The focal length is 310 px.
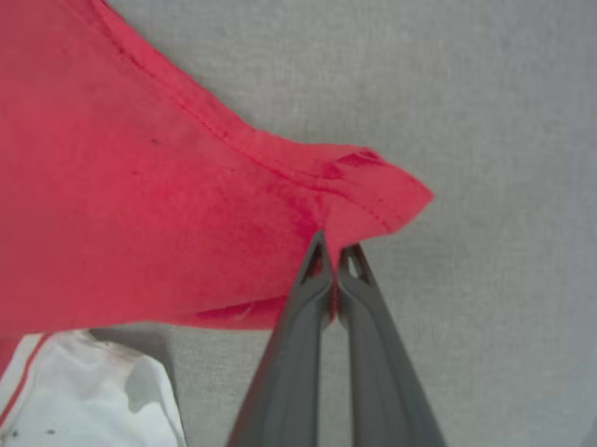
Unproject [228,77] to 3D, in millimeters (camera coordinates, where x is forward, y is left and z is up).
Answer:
(178, 40, 84)

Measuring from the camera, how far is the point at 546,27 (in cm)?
19.2

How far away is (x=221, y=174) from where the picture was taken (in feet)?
0.615

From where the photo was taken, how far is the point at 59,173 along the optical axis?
7.23 inches

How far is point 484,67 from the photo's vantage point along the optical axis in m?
0.189

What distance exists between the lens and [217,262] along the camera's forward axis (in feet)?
0.632

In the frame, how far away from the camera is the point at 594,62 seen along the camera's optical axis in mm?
196

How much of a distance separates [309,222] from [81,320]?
0.151m

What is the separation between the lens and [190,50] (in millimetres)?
176

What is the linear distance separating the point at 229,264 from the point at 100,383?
104mm

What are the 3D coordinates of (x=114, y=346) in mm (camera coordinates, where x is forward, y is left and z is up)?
(192, 110, -74)

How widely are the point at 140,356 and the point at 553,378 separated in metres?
0.299

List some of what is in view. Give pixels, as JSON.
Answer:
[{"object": "red hem", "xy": [367, 187]}]

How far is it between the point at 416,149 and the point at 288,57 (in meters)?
0.097

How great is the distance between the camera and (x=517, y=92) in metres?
0.192
